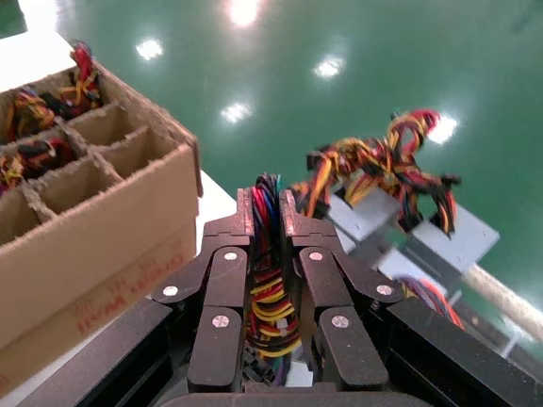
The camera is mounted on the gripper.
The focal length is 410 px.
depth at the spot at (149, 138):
57 cm
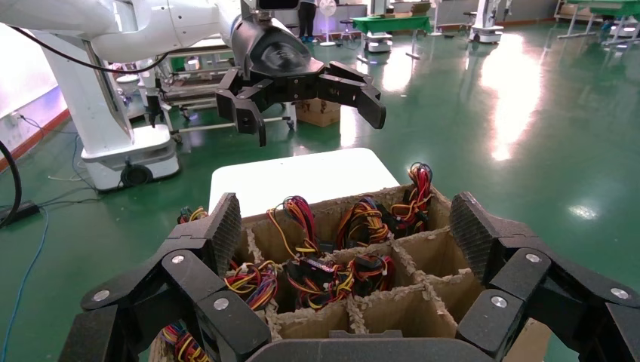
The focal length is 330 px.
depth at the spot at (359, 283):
40 cm
